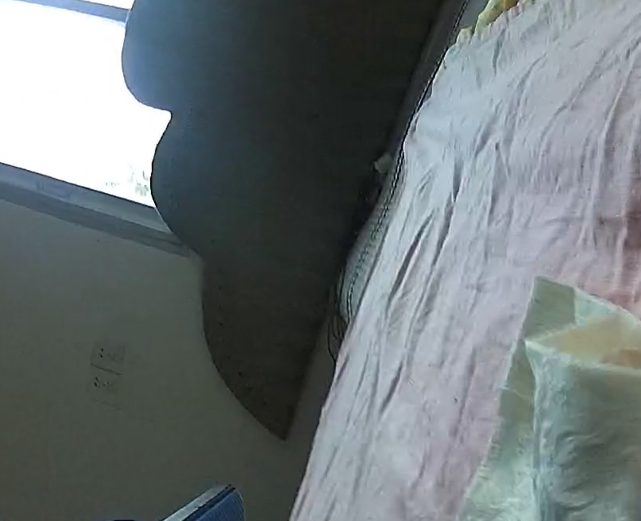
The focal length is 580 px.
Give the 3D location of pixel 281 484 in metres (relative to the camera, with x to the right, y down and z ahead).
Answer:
(-0.122, 0.617, 1.586)

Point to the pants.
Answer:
(577,457)

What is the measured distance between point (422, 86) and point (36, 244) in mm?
1122

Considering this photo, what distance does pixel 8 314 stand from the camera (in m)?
1.570

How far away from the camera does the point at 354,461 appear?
1.815ft

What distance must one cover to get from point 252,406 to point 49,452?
0.664 m

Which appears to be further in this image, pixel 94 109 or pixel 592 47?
pixel 94 109

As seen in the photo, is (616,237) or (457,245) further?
(457,245)

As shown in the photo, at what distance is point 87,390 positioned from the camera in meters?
1.579

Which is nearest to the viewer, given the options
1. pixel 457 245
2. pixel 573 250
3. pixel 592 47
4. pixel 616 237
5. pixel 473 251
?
pixel 616 237

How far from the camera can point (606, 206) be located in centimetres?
23.4

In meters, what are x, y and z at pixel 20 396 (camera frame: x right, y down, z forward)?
(-0.906, 0.362, 1.578)

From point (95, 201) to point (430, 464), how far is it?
144.2 cm

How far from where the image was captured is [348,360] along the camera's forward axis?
30.15 inches

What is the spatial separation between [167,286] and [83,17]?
841 mm

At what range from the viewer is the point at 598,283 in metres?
0.223

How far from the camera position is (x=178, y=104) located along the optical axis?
1476mm

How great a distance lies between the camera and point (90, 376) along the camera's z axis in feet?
5.178

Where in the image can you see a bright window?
(37, 28)
